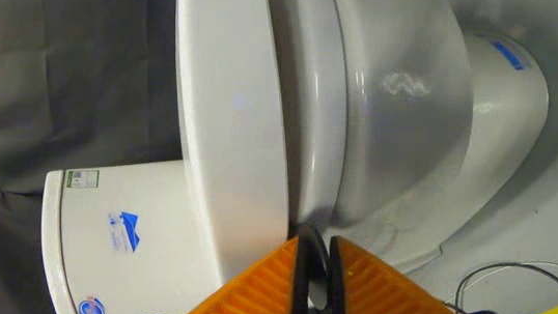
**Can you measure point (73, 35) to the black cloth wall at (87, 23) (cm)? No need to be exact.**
7 centimeters.

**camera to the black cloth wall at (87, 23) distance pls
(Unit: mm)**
842 millimeters.

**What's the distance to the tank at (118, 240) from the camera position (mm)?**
465 millimeters.

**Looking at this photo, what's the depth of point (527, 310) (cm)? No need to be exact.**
32 centimeters.

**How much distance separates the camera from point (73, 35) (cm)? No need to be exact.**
85 centimeters.

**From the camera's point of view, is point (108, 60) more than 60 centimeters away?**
Yes.

